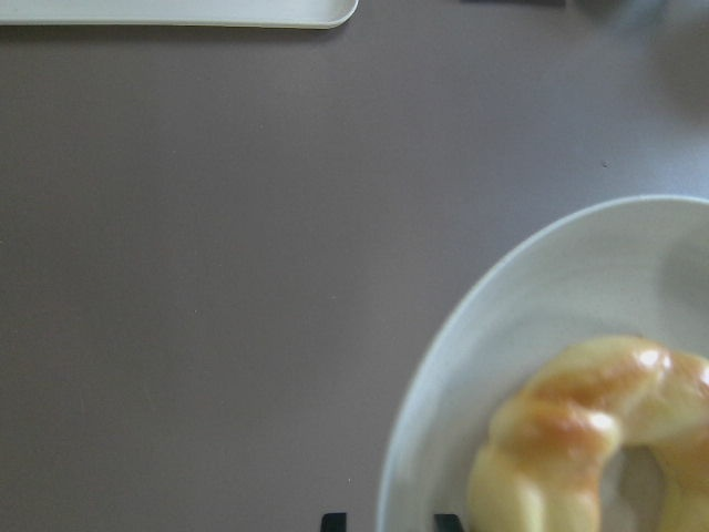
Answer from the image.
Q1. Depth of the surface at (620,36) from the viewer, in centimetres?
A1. 53.5 cm

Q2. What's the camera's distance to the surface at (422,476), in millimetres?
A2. 181 mm

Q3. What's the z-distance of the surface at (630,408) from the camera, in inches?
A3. 6.7 in

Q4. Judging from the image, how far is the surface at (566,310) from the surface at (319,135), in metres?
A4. 0.273 m

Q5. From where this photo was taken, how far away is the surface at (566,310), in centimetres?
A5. 20.2 cm

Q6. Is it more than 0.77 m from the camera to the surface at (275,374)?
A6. no

